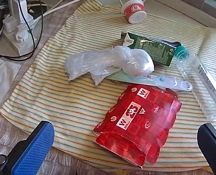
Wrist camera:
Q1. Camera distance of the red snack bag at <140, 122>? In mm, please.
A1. That's 265 millimetres.

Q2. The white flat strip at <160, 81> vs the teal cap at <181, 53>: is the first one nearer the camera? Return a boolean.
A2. True

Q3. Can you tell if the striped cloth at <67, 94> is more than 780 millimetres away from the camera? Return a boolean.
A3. False

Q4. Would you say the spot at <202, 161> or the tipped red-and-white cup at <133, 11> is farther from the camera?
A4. the tipped red-and-white cup at <133, 11>

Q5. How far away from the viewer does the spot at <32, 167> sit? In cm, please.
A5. Looks like 8.3 centimetres.

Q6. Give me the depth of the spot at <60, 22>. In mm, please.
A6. About 457 millimetres from the camera.

